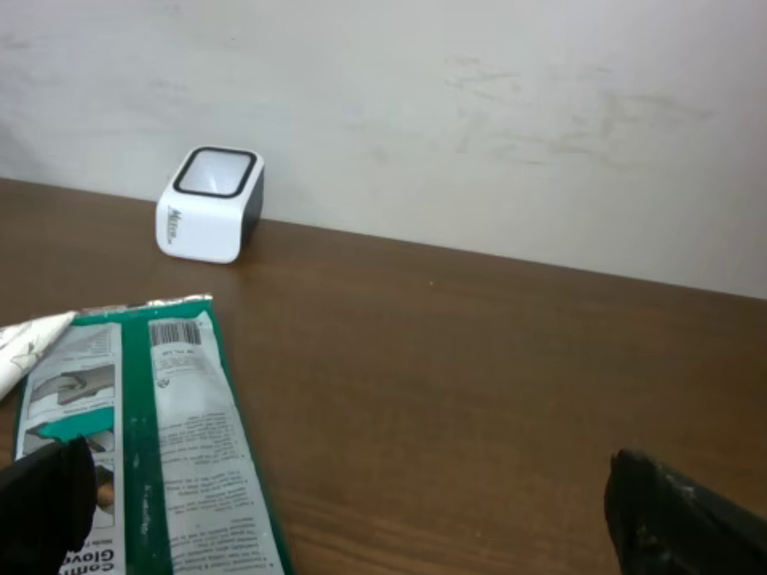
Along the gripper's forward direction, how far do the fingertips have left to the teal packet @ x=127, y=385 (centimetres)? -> approx. 21.2 centimetres
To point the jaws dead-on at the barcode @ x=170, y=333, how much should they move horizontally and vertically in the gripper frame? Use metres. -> left: 0.131 metres; down: 0.128 metres
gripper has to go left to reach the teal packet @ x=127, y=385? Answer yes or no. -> yes
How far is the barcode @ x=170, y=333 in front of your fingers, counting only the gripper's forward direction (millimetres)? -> approx. 276 millimetres
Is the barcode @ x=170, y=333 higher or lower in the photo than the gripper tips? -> higher
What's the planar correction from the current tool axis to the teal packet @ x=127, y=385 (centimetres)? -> left: 14.1 centimetres; down: 13.1 centimetres
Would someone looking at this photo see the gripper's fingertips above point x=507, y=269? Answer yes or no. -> no
